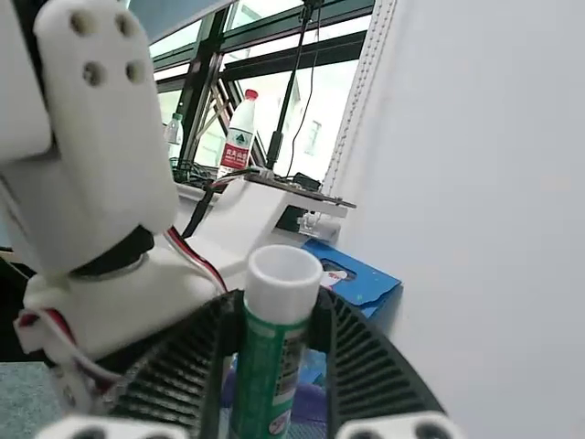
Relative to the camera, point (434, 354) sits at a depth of 48.8cm.
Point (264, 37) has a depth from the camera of 123.9cm.
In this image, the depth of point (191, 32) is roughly 158.2cm.
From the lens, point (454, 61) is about 55.0cm away.
